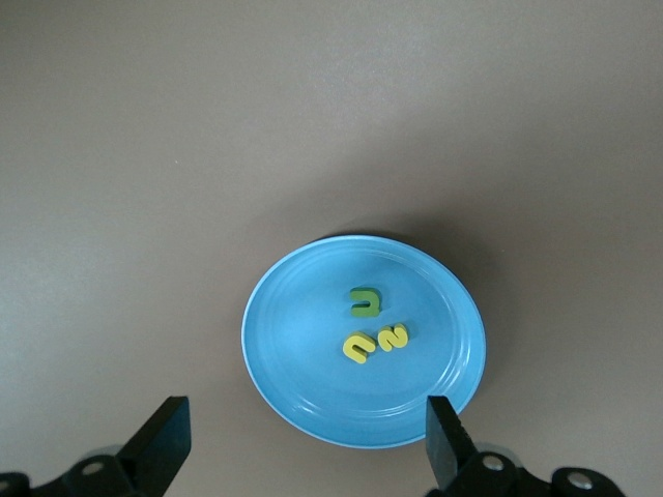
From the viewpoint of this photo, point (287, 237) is 12.9 inches away.
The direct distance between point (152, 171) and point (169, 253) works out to 2.8 inches.
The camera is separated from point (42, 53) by 12.0 inches.
